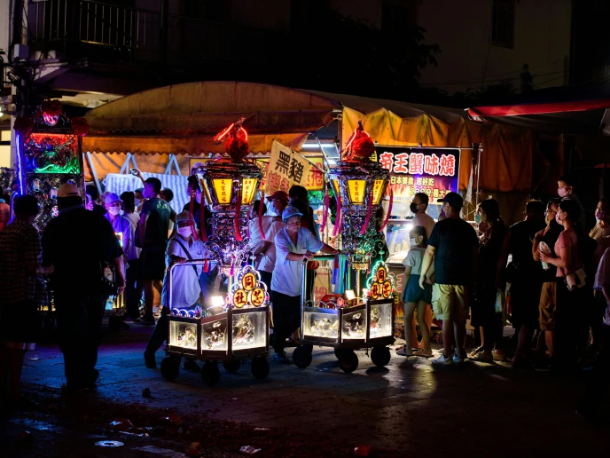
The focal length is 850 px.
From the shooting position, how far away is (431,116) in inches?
553

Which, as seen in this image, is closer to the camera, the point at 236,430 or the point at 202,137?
the point at 236,430

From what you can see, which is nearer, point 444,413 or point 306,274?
point 444,413

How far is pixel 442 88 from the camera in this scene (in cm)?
2503

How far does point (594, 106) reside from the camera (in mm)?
11709

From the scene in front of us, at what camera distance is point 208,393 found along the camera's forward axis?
8563mm

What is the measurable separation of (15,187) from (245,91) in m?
4.14

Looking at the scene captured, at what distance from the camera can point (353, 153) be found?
1048cm

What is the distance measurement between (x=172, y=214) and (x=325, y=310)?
452cm

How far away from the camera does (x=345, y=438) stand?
683 centimetres

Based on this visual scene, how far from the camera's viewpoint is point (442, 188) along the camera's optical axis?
13595 millimetres

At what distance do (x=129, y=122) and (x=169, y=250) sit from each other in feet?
17.5

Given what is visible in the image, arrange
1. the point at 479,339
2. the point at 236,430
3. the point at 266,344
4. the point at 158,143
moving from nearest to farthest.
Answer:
the point at 236,430
the point at 266,344
the point at 479,339
the point at 158,143

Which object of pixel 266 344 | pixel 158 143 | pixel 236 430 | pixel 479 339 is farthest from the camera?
pixel 158 143

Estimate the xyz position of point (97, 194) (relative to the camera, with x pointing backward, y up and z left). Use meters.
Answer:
(-15.43, 0.62, 3.76)

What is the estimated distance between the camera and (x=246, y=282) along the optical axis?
9.32 meters

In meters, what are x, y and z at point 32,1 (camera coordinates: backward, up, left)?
(-17.83, 4.78, 5.73)

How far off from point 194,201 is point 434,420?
4088mm

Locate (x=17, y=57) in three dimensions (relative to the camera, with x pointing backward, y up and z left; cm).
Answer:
(-1752, 354, 594)

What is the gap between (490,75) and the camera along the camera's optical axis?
85.6 feet

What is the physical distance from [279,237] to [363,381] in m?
1.97

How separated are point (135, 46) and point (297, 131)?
768 cm
